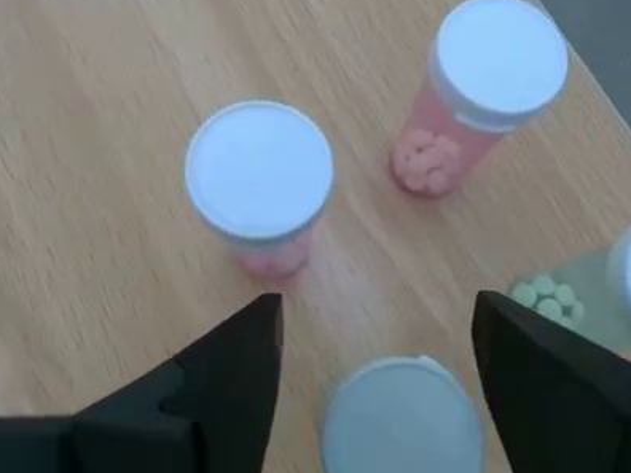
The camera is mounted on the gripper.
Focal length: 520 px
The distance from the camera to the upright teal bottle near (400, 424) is 3 inches.
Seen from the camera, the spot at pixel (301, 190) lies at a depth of 4 inches.
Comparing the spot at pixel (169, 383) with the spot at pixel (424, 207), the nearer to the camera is the spot at pixel (169, 383).
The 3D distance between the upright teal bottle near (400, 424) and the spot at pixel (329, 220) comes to 3 inches.
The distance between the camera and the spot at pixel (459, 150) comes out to 5 inches.
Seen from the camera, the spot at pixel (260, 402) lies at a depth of 3 inches.
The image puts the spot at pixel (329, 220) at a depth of 6 inches.
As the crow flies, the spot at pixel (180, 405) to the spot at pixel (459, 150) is 3 inches.
